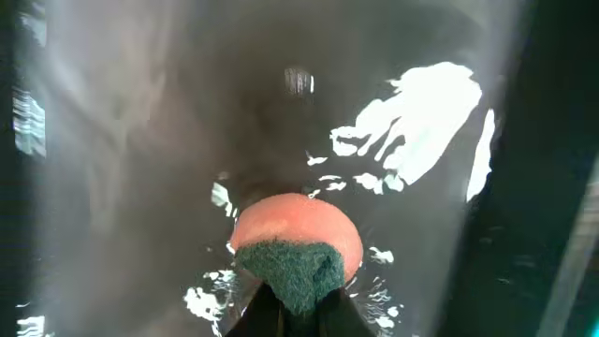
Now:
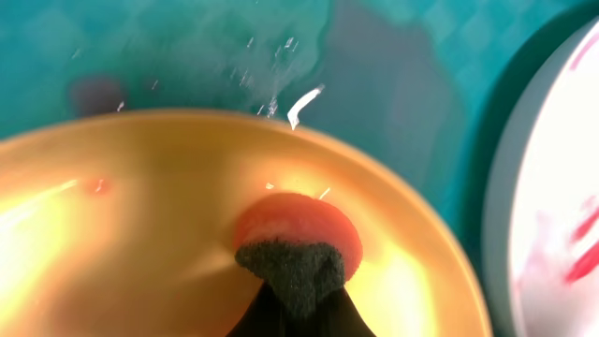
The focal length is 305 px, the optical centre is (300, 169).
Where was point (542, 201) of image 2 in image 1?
out of view
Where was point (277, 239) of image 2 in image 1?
moved
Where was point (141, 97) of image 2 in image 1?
out of view
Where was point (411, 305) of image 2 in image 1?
out of view
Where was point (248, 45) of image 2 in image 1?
out of view
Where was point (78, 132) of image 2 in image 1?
out of view
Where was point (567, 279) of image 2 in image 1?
out of view
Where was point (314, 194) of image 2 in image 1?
moved
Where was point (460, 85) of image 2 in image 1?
out of view
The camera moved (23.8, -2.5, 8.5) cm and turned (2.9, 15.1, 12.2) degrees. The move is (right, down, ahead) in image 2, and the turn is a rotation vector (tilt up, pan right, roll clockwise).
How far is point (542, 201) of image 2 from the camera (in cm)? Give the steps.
Match in image 1: out of view, so can't triangulate
Depth by eye ≈ 12.0 cm
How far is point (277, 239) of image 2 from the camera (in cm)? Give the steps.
Match in image 1: it moved, so can't triangulate
Depth by eye ≈ 7.9 cm
